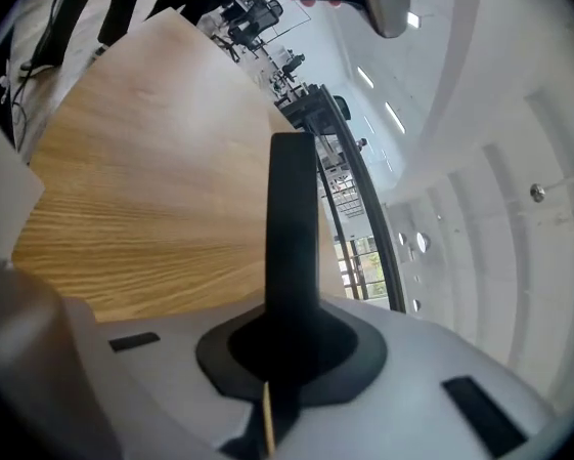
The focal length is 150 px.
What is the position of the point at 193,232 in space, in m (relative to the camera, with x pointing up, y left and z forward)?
(-0.004, 0.110, 0.169)

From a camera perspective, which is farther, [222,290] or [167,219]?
[222,290]

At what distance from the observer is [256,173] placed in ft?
1.02

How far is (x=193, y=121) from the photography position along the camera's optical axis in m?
0.19

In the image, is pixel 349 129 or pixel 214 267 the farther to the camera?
pixel 349 129

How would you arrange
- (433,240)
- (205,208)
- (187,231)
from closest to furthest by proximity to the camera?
(187,231) < (205,208) < (433,240)

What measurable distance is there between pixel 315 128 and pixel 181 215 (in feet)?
4.97

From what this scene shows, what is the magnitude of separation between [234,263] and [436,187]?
5556 mm

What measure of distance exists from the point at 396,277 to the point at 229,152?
0.89 m

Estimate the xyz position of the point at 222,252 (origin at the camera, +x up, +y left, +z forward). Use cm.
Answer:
(-3.1, 8.5, 19.8)

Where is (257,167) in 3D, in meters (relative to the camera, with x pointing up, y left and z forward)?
(0.137, 0.067, 0.322)

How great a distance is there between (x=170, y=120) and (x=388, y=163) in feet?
19.82

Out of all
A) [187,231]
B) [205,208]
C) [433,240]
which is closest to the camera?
[187,231]

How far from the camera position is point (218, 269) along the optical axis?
186mm

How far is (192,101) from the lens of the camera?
187 millimetres

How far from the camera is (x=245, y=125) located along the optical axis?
31.2 cm

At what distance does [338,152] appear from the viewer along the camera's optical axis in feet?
6.49

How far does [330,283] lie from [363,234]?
6.96 metres

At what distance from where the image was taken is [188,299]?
0.14 m

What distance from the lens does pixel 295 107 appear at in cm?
94.6

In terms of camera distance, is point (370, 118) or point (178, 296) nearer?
point (178, 296)

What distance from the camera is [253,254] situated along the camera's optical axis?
24.9cm

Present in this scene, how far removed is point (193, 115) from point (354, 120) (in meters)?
6.74
